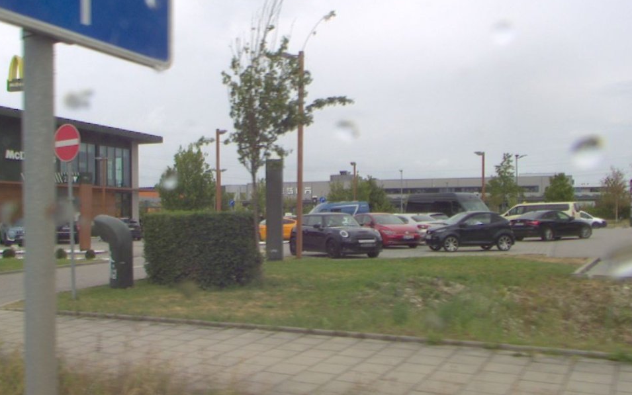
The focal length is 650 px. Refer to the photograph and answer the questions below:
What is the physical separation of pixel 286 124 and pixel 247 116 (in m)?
1.24

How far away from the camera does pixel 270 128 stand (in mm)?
12369

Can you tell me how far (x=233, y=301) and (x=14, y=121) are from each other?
44.8 m

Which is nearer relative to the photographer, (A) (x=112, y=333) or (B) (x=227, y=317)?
(A) (x=112, y=333)

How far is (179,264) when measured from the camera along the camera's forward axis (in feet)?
41.6

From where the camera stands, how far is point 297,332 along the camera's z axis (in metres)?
7.77

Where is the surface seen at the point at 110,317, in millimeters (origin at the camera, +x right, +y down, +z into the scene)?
(-2928, 1646, 8947)

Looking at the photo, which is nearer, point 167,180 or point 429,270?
point 429,270

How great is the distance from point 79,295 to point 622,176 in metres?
79.8

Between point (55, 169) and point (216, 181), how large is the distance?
31525 millimetres

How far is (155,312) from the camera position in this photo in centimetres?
908

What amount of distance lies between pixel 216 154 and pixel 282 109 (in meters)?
22.8

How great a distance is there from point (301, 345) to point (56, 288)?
131 inches

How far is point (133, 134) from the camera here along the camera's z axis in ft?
199

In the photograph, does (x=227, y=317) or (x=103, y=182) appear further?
(x=103, y=182)

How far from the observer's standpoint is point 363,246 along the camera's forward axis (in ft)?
67.1

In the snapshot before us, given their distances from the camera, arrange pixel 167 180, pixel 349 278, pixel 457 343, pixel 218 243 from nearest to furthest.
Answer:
pixel 457 343, pixel 218 243, pixel 349 278, pixel 167 180

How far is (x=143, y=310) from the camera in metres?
9.14

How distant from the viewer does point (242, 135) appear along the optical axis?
1242cm

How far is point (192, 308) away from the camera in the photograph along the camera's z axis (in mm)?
9549

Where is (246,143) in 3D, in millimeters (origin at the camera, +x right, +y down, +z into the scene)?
(-1313, -974, 12120)

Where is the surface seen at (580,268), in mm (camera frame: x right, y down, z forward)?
(6186, 1627, 16198)

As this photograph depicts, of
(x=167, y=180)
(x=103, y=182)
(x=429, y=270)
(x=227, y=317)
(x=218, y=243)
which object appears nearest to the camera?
(x=227, y=317)
